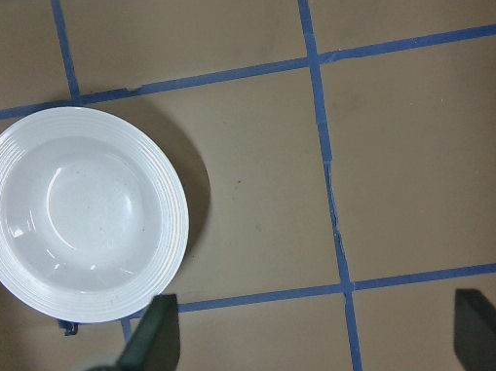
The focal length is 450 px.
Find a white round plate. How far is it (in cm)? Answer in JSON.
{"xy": [81, 218], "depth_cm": 47.7}
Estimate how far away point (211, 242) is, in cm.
47.8
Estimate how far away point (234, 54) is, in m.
0.450
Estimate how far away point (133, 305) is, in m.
0.462
